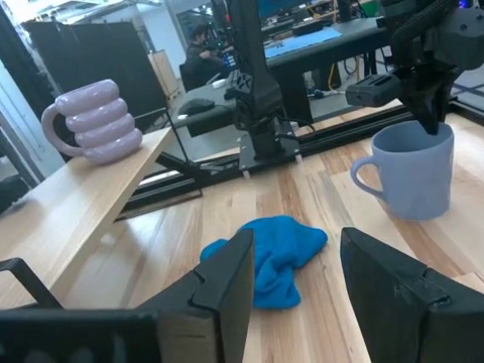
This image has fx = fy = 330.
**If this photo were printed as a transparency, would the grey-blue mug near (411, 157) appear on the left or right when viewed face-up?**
Right.

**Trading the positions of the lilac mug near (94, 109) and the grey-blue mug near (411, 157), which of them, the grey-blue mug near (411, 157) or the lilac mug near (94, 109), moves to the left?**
The grey-blue mug.

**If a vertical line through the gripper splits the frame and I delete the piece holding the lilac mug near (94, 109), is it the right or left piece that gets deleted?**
Left.

